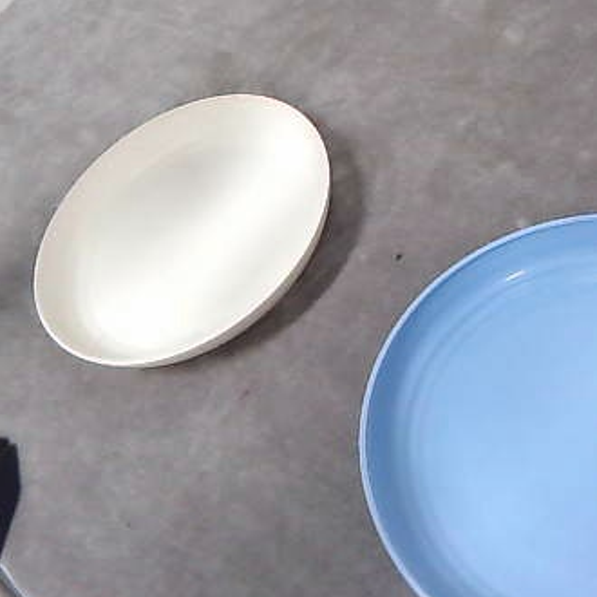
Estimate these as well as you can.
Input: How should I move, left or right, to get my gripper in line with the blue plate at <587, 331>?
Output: right
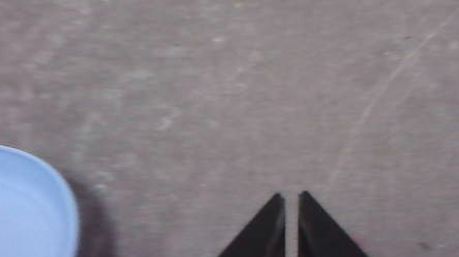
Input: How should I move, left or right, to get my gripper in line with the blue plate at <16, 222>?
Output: left
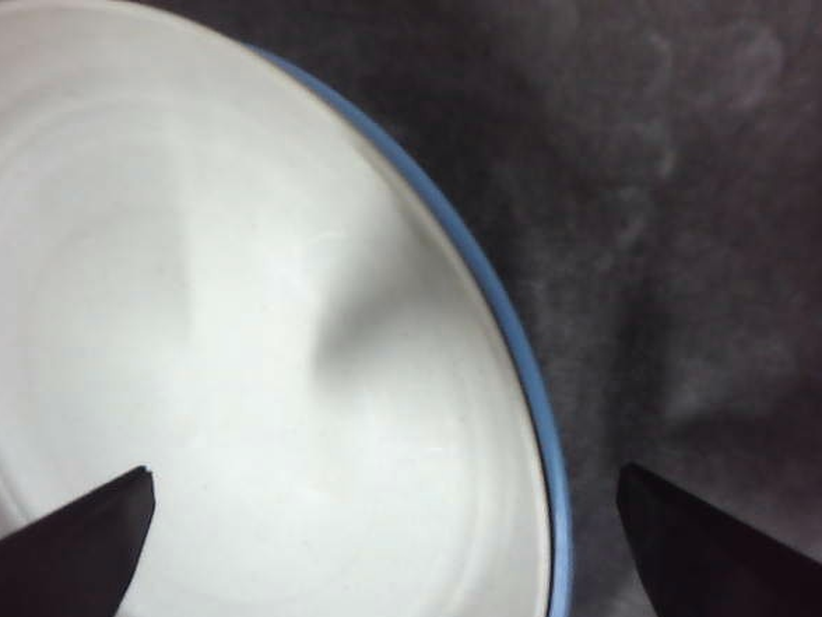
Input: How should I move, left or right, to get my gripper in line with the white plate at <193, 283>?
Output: left
